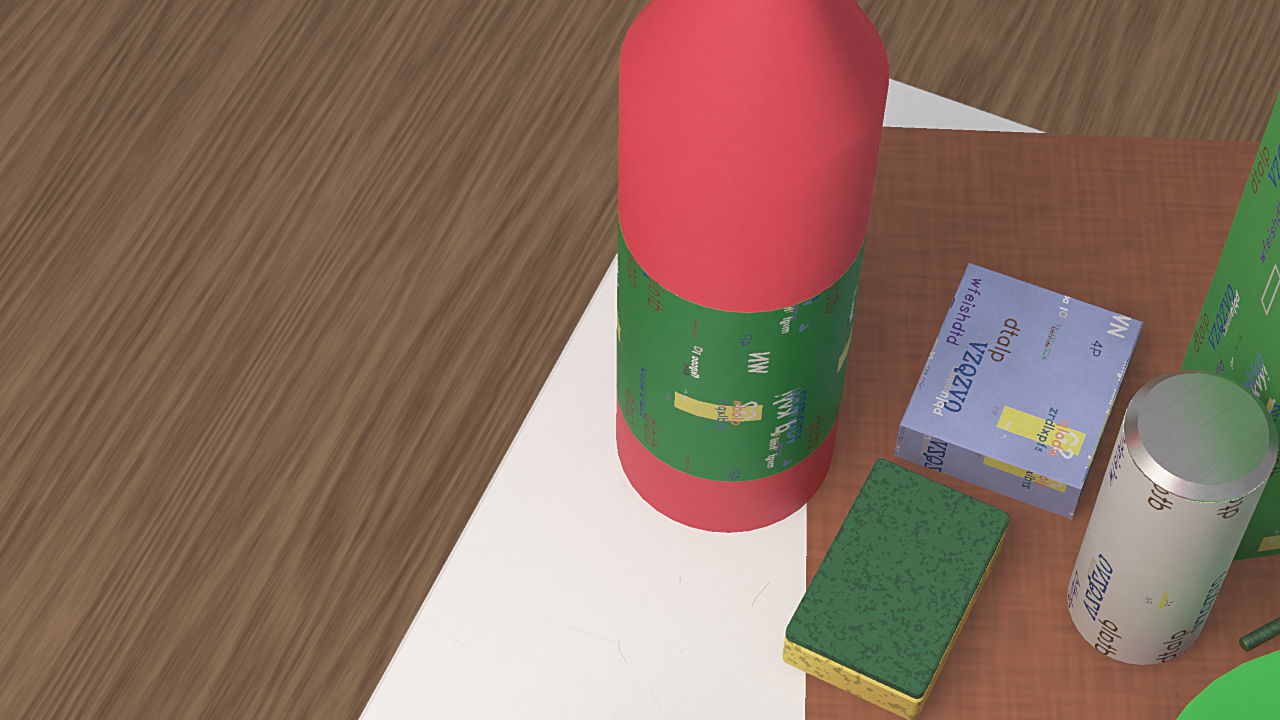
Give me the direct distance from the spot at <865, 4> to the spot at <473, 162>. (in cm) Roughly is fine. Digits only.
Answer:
37
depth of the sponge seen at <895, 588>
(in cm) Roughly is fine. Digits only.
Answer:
95
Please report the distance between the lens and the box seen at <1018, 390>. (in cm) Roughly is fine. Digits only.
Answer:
100
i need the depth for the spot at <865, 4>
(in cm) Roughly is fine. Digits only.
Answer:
216
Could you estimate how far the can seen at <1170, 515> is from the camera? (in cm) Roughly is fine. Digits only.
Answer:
86
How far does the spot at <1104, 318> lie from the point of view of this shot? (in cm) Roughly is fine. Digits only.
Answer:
102
